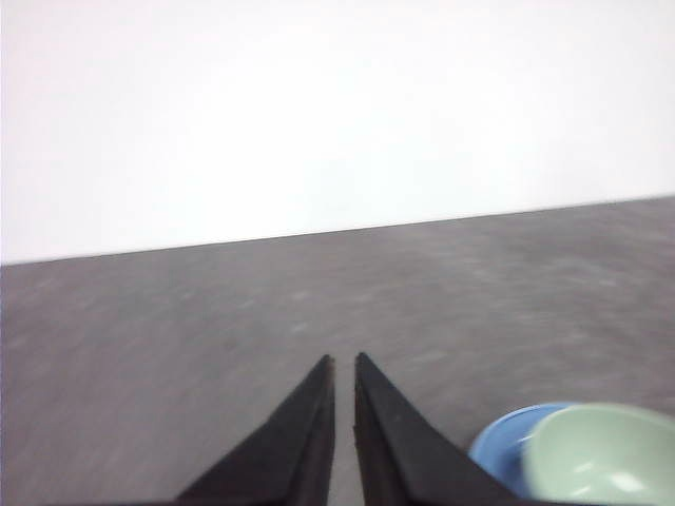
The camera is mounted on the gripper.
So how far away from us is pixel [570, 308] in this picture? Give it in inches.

23.1in

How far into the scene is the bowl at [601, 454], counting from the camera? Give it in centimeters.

34.5cm

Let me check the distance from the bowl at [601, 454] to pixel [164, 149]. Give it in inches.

24.0in

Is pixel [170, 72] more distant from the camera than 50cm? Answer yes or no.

yes

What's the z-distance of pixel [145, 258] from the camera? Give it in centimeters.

68.8cm

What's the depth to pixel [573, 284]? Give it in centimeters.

64.6cm

